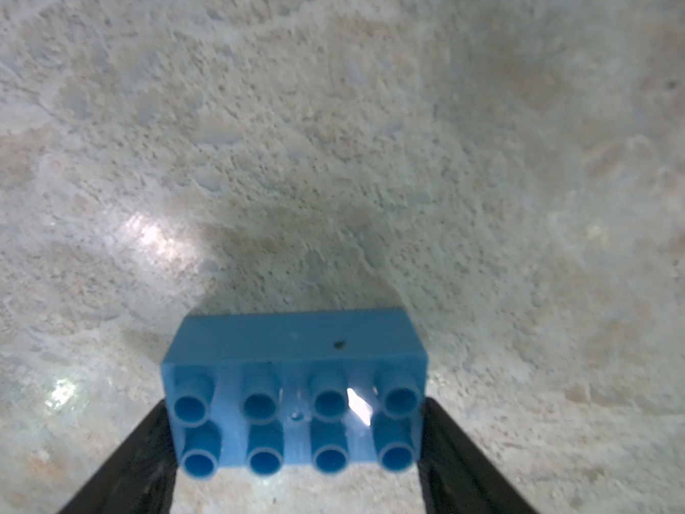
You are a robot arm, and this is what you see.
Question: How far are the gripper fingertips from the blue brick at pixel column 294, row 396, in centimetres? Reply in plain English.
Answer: Measured at the fingertips, my distance to the blue brick at pixel column 294, row 396 is 1.7 centimetres.

